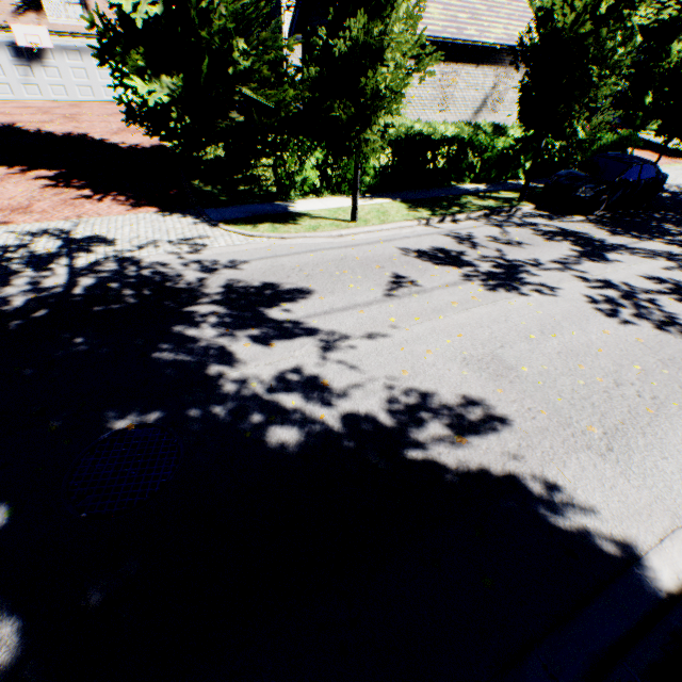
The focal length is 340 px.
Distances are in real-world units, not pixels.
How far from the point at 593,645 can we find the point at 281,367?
4261 mm

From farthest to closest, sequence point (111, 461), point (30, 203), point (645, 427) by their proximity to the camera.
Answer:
point (30, 203) > point (645, 427) > point (111, 461)

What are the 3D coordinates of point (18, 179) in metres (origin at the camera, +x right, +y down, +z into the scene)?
(-10.56, -5.29, 11.17)

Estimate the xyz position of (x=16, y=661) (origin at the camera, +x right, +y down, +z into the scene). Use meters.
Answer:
(-2.37, 2.34, 2.49)

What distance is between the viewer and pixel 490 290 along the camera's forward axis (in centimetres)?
729

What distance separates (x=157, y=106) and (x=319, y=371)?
1042cm

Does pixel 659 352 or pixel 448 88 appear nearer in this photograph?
pixel 659 352

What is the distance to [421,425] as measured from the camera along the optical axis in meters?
4.36

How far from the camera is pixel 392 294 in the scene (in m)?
6.98

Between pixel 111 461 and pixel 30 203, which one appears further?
pixel 30 203

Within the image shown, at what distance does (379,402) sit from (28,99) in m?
31.4

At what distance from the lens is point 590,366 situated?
5.41m

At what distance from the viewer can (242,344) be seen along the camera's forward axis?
548cm

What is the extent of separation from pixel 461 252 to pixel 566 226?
15.6 feet

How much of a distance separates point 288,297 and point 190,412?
3.06 metres

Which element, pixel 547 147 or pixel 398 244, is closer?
pixel 398 244

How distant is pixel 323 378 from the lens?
16.2 feet

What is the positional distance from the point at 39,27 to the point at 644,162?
32.0 m

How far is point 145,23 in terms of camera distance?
30.2 feet

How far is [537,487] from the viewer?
3.76 m

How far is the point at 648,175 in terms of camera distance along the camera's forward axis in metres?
12.2

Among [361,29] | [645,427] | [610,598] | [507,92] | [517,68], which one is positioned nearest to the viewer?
[610,598]

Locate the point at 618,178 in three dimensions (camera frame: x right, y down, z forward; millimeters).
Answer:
(9406, -5507, 11555)
